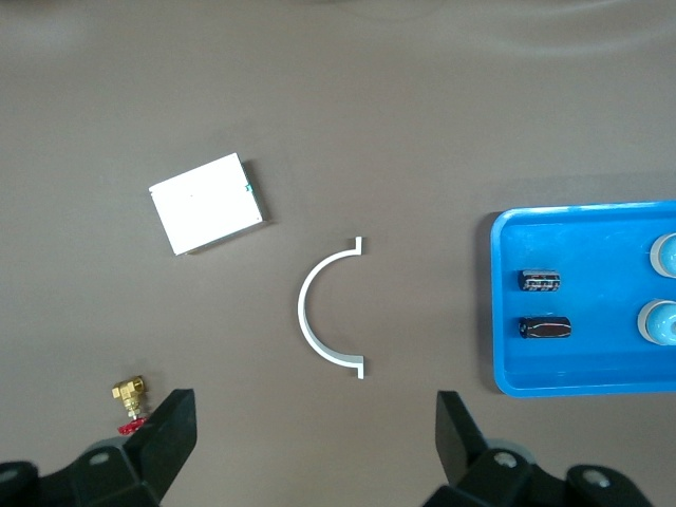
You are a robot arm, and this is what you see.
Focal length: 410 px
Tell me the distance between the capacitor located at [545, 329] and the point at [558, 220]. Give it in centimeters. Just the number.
15
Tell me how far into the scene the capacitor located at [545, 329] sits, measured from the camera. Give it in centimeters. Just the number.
56
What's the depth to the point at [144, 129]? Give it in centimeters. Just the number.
58
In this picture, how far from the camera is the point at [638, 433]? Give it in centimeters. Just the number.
60
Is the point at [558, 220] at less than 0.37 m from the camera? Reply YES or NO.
NO.
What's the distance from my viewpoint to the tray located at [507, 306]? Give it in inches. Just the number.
23
